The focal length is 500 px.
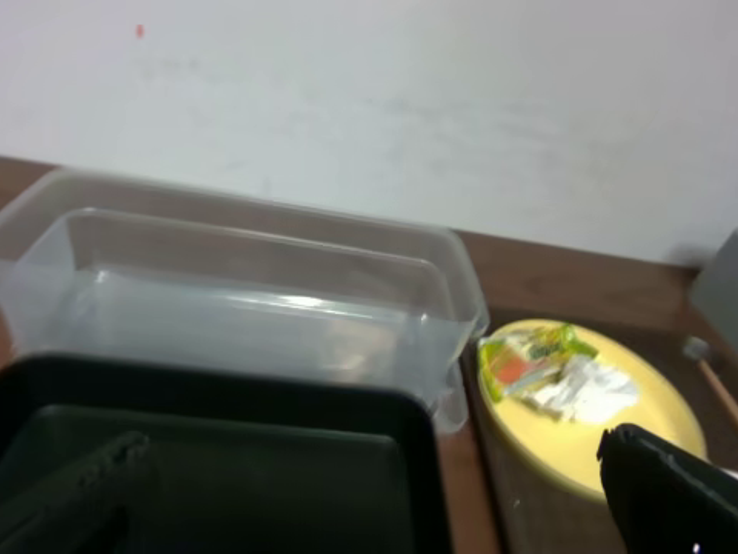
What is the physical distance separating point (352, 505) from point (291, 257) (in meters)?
0.211

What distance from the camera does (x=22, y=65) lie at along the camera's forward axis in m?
0.524

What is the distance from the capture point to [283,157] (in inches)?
23.33

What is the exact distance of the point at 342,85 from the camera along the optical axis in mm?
545

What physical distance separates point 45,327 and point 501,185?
1.647 feet

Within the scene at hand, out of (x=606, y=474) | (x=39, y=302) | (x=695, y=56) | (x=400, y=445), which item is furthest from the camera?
(x=695, y=56)

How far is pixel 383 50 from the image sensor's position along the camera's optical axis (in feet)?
1.722

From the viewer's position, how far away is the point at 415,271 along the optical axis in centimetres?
43.4

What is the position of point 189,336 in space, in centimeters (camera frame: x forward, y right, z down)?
(33.7, -12.0, 4.0)

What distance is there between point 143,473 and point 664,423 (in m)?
0.442

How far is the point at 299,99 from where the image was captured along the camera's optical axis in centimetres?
55.3

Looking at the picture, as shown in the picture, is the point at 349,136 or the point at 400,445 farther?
the point at 349,136

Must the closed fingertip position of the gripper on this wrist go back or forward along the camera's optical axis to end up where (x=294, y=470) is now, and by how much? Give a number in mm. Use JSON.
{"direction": "forward", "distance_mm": 230}

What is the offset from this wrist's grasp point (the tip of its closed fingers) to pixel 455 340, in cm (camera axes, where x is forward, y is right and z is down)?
(23.0, 5.6, 0.8)

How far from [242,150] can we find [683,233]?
58.8 cm

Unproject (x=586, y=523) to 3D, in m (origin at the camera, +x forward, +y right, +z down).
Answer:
(0.335, 0.148, 0.168)

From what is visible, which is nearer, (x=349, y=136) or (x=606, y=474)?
(x=606, y=474)

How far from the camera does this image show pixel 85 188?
15.13 inches

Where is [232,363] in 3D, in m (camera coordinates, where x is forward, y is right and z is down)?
(0.342, -0.093, 0.059)

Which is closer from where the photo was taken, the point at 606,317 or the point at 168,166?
the point at 606,317

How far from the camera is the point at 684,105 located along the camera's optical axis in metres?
0.567

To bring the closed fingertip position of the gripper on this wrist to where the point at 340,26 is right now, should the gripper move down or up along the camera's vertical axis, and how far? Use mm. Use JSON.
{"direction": "up", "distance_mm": 290}

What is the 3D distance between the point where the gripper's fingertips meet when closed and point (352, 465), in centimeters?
25.9

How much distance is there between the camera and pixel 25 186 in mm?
533

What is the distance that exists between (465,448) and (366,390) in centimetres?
9.1

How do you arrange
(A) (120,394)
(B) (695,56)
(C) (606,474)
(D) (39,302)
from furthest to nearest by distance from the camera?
(B) (695,56), (A) (120,394), (D) (39,302), (C) (606,474)

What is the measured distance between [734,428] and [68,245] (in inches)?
23.13
